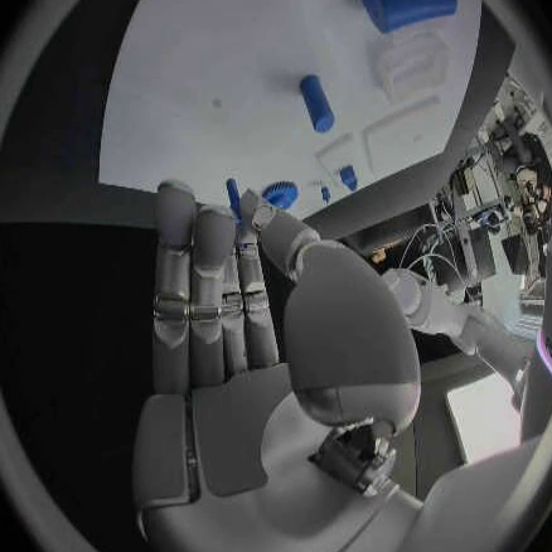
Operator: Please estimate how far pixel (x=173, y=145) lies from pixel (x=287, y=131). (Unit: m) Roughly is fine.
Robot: 0.12 m
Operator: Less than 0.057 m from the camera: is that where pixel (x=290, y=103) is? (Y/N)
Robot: N
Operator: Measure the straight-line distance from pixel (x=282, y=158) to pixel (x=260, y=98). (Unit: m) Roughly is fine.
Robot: 0.09 m
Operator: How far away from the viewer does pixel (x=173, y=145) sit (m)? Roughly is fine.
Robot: 0.13 m
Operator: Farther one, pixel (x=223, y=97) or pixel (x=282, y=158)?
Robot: Pixel (x=282, y=158)
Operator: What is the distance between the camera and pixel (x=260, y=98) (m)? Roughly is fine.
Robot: 0.11 m
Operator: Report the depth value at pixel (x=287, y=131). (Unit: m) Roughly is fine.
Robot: 0.15 m
